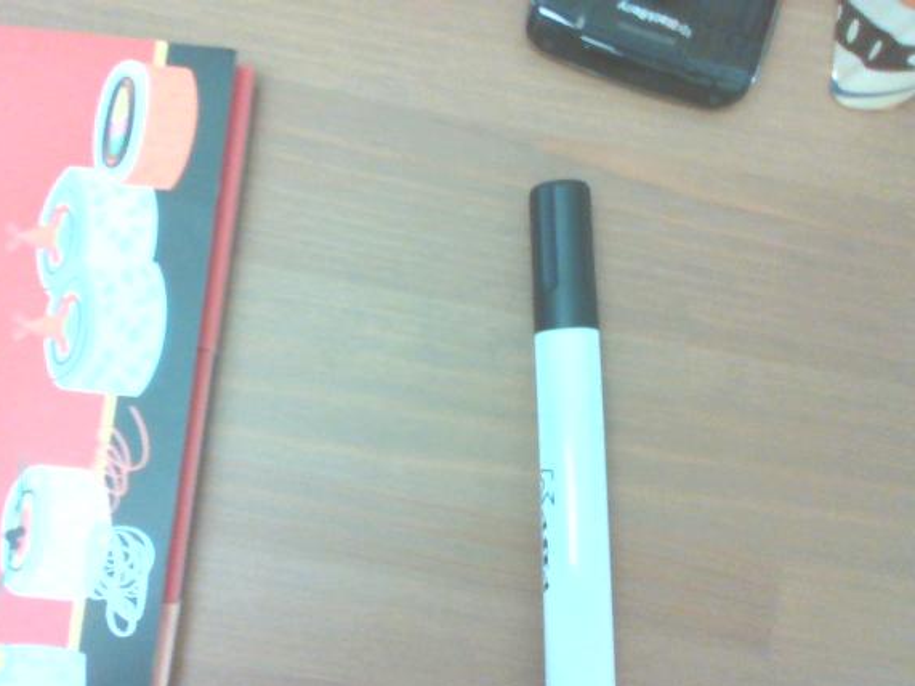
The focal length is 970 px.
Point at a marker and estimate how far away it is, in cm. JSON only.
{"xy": [568, 351], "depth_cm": 21.3}
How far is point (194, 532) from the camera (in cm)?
21.8
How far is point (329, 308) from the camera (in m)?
0.23
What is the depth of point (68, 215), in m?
0.22
